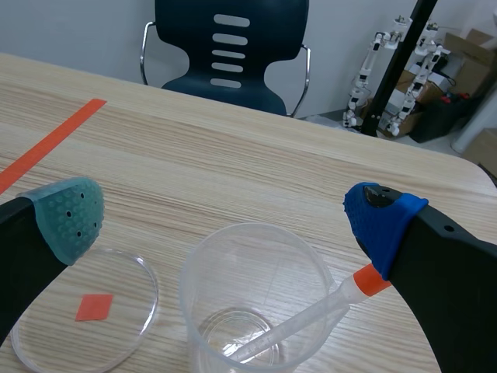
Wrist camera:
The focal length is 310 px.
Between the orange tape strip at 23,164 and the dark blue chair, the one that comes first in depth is the orange tape strip.
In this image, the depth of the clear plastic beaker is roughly 250 millimetres.
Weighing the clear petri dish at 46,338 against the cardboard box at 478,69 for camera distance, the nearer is the clear petri dish.
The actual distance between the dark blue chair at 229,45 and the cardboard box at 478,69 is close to 1671 millimetres.
